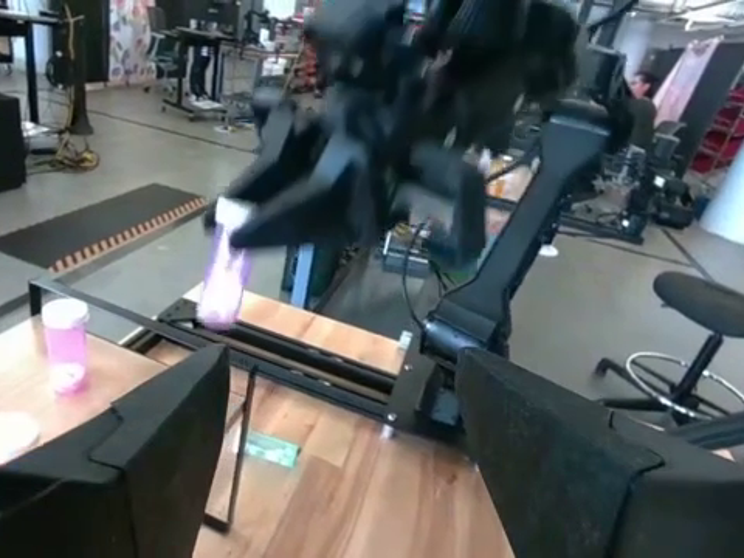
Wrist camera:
**Question:** Taking the gripper as zero, is the white cap @ (64, 310)'s sideways error toward the camera's left or right?
[A] right [B] left
**Answer:** B

**Question:** Which edge should a side-to-side scan start from, left or right, if the white cap @ (64, 310) is meant to come after the magenta medicine bottle @ (227, 278)?
[A] left [B] right
**Answer:** B

**Question:** If a perception system reported the magenta medicine bottle @ (227, 278)'s side relative to the gripper in the camera view with left and right swapped by a bug, which side would it report, right or left?
[A] right [B] left
**Answer:** A

